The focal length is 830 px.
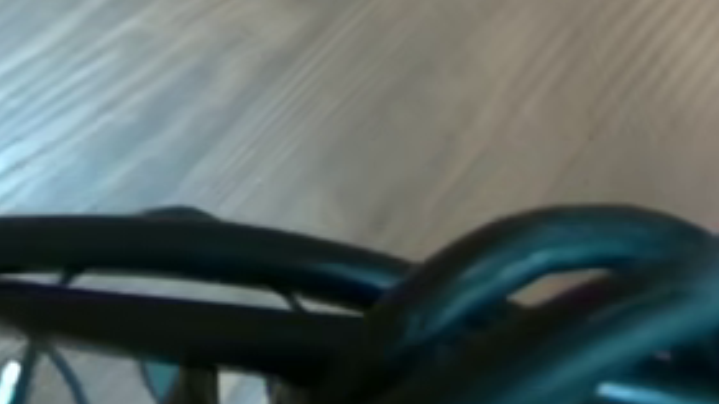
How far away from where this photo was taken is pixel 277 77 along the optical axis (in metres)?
0.391

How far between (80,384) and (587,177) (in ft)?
0.896

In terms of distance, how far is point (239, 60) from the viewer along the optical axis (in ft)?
1.262

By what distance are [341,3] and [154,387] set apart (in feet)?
0.659

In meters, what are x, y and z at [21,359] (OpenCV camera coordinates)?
(-0.138, 0.065, 0.335)

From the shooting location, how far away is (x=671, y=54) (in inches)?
19.11

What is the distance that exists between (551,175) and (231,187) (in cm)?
17.0

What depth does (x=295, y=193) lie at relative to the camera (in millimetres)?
389

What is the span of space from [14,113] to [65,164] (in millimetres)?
31

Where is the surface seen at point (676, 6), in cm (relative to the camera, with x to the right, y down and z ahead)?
(18.1, -11.3, 49.1)

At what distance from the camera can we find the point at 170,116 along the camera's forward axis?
36.9 cm

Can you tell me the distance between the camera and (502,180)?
433 mm

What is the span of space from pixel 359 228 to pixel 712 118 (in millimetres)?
226

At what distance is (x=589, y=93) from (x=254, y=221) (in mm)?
201

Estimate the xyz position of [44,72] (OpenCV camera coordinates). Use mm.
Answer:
(-138, -56, 349)

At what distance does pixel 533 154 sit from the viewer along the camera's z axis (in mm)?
441

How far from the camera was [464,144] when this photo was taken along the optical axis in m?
0.426

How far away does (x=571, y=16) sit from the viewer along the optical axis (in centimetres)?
46.1
